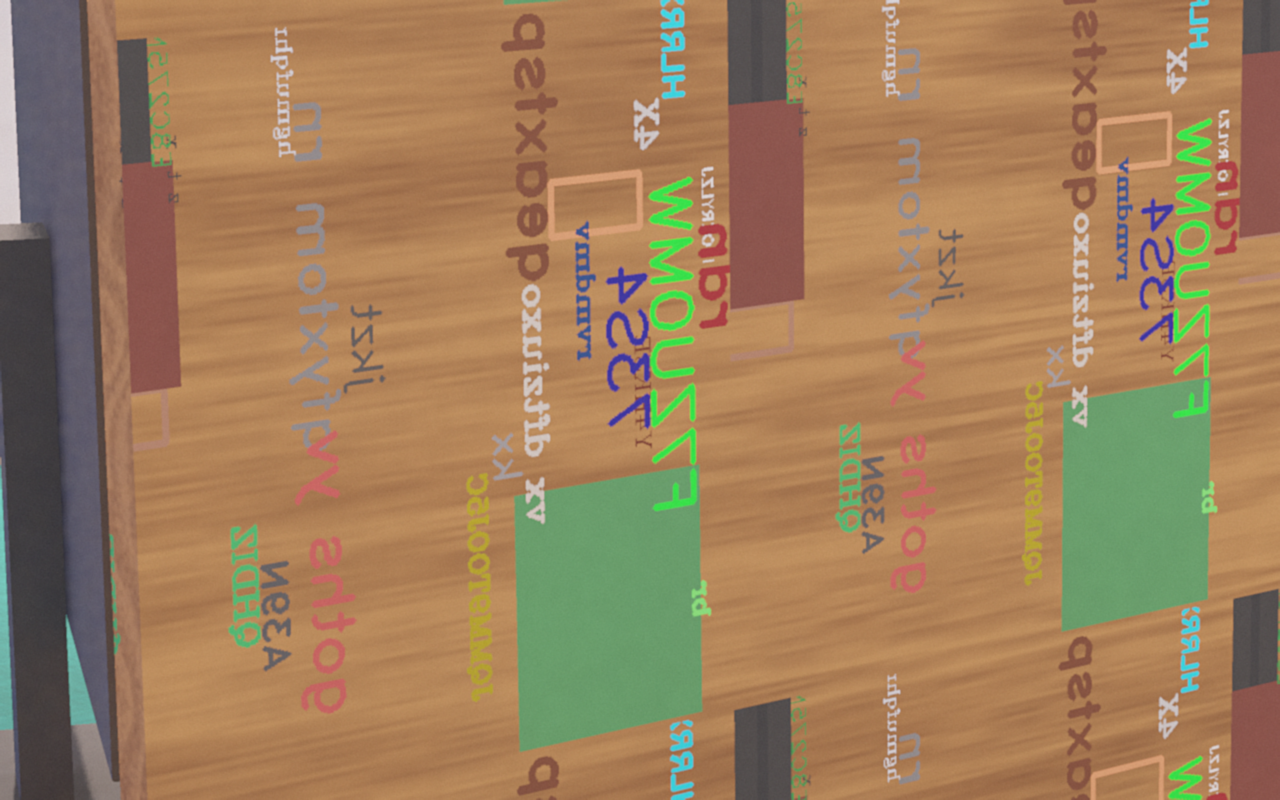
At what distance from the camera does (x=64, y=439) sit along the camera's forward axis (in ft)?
5.570

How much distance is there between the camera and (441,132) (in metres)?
1.382

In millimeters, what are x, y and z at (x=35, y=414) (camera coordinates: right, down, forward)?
(-281, 7, 1716)

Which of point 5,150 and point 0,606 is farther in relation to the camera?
point 5,150

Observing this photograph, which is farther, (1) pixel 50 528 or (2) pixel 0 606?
(2) pixel 0 606

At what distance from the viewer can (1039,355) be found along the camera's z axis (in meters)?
1.587

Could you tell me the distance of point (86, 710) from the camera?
6.396 feet

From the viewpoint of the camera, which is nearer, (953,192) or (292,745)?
(292,745)

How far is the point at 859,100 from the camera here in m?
1.505

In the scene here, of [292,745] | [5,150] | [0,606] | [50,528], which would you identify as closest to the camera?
[292,745]

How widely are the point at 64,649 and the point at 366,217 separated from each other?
450 mm

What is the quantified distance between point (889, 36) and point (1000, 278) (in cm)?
12.3

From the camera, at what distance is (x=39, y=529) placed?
67.97 inches

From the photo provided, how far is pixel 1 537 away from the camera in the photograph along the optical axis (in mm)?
2360

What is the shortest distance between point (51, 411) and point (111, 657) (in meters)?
0.263

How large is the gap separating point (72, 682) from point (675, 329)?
2.156 feet

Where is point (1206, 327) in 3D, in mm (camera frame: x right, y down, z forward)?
(253, -32, 1647)

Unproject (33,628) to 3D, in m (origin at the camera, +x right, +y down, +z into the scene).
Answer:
(-0.285, 0.107, 1.734)

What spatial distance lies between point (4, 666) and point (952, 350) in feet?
2.316

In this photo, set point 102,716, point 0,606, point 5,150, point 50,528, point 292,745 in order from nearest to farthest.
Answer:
point 292,745 < point 102,716 < point 50,528 < point 0,606 < point 5,150

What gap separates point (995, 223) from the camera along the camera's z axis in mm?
1560

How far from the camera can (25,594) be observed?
1.731 metres

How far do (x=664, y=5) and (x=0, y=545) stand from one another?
1021 mm
